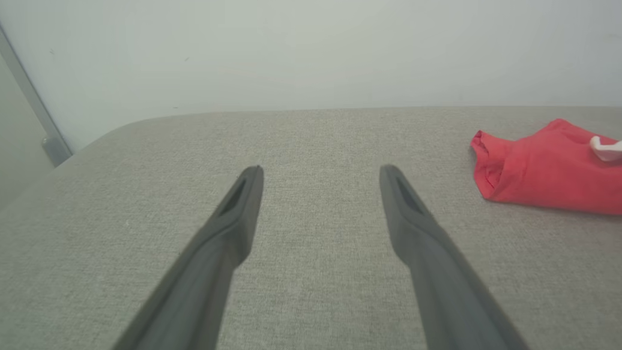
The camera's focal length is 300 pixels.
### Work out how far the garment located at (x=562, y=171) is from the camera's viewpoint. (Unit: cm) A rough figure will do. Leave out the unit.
21

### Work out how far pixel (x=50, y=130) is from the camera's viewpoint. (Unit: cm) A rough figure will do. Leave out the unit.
75

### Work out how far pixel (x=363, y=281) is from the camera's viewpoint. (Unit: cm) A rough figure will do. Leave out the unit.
20

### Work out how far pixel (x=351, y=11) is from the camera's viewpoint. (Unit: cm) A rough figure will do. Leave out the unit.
53

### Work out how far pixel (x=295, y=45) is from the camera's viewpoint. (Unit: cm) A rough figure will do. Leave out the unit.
58

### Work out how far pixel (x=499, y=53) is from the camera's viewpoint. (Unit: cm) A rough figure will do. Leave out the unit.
54

